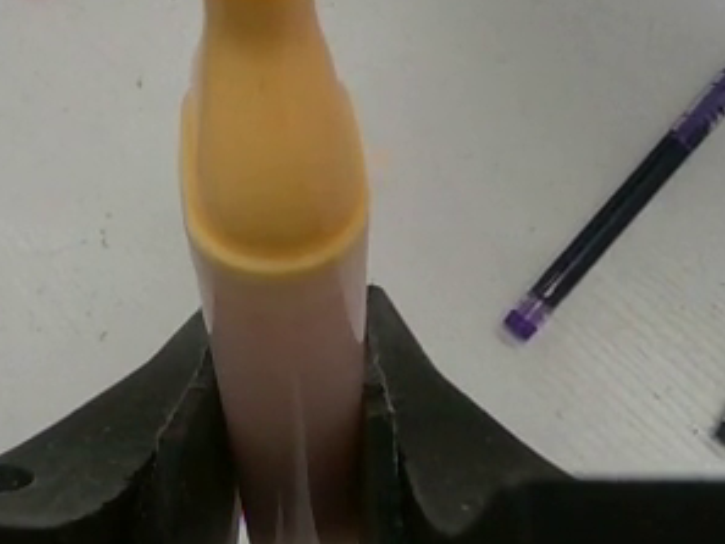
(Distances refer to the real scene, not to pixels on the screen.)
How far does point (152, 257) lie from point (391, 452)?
246 millimetres

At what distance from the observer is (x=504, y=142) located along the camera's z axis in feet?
1.000

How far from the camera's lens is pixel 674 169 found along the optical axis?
0.289 metres

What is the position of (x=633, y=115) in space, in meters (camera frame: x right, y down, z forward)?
(0.085, -0.049, 0.298)

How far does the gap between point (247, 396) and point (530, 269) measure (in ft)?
0.683

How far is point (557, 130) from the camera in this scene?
0.991ft

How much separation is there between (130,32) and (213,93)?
29.0 centimetres

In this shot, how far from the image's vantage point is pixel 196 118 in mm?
72

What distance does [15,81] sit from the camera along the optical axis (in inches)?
13.58

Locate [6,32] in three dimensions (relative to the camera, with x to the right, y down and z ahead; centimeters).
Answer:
(-13.4, -9.0, 35.0)

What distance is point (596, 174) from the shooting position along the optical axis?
29.7 centimetres

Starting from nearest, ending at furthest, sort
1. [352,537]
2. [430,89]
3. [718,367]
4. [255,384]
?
[255,384] → [352,537] → [718,367] → [430,89]

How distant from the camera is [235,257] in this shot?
0.253 feet

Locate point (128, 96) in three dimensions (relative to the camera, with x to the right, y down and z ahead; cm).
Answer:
(-8.3, -6.3, 33.5)

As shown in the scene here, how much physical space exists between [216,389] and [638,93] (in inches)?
9.08

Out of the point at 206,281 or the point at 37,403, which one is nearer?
the point at 206,281

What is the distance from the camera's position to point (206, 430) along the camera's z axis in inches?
3.82

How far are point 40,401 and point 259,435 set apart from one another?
23.7 cm

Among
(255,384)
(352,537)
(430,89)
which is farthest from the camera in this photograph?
(430,89)

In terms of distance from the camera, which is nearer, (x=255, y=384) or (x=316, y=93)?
(x=316, y=93)

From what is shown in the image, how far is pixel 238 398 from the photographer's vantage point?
0.099 meters
